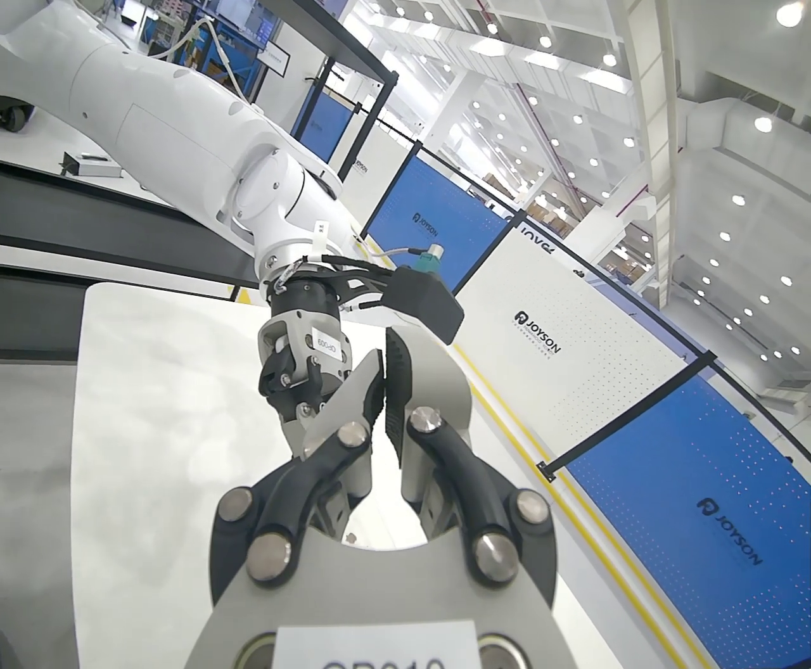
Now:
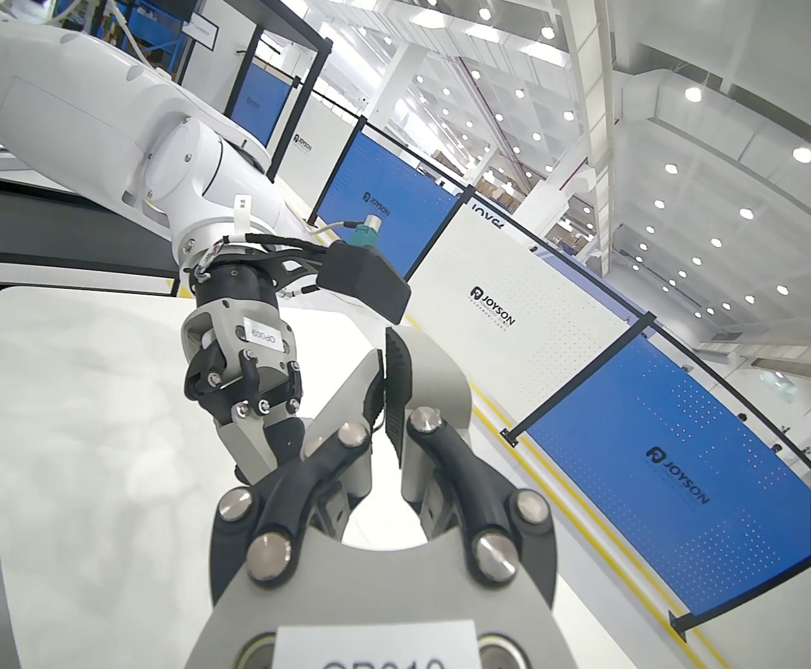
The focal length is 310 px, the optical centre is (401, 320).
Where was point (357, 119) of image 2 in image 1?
[413, 143]
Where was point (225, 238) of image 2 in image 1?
[305, 257]
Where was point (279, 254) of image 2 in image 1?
[346, 273]
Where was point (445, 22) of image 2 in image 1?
[505, 50]
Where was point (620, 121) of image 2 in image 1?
[684, 149]
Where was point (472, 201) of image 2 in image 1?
[523, 225]
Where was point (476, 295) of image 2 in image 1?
[521, 320]
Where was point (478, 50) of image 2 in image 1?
[537, 77]
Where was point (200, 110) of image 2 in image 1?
[287, 143]
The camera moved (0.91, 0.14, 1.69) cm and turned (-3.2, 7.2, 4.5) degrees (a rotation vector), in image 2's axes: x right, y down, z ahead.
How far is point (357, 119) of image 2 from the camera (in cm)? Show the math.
In image 1: (413, 143)
Lens distortion: small
With the camera's turn undone = (413, 143) rotated by (3.2, -7.2, -4.5) degrees = (359, 119)
Disparity in x = 359 - 357 = 2 px, too small to triangulate
Depth ≈ 182.6 cm
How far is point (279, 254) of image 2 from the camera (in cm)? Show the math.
In image 1: (346, 273)
Lens distortion: small
With the camera's turn undone = (346, 273) rotated by (3.2, -7.2, -4.5) degrees = (300, 260)
Disparity in x = 300 - 279 = 21 px
Pixels from centre = 300 - 401 = -101 px
Depth = (focal length * move right - pixels from centre * move ahead) / disparity = (310 * 0.91 - (-101) * 1.69) / 21 = (282.1 - (-170.69)) / 21 = 452.79 / 21 = 21.6 cm
